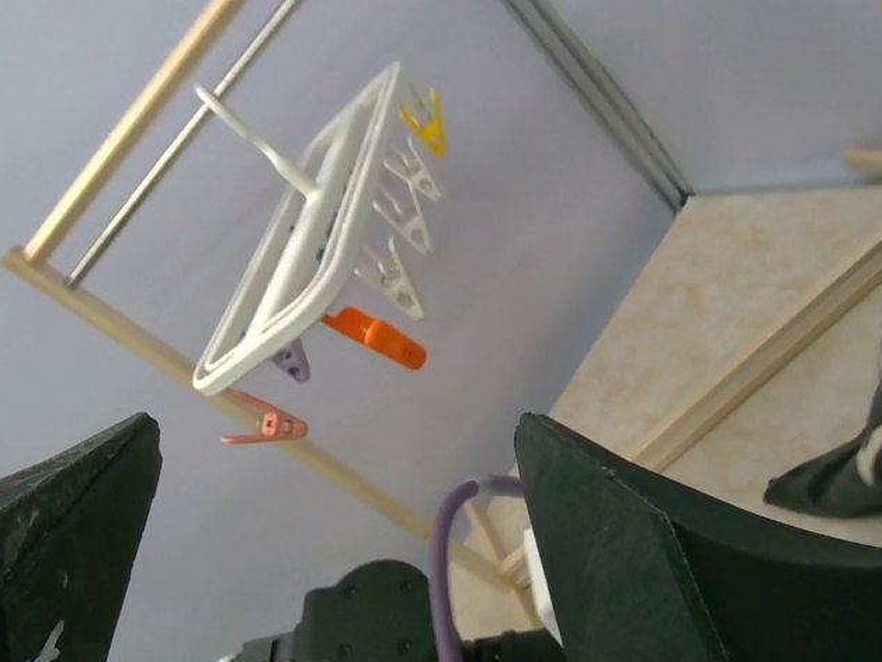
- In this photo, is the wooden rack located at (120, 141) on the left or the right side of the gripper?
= left
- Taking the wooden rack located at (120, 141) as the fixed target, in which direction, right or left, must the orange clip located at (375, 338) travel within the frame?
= left
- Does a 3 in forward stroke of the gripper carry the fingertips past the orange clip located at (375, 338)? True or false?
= false
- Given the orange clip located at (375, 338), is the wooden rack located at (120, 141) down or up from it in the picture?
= up
